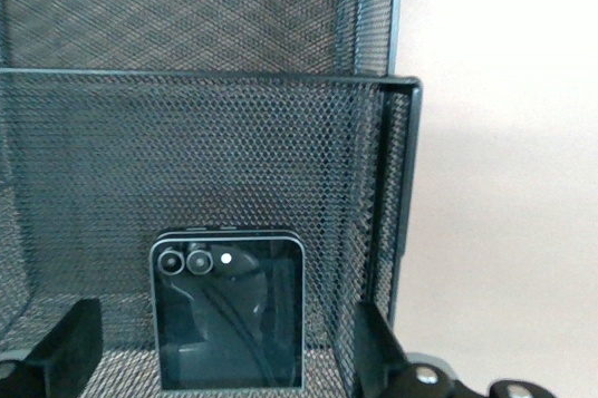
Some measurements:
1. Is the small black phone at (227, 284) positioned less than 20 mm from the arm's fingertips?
no
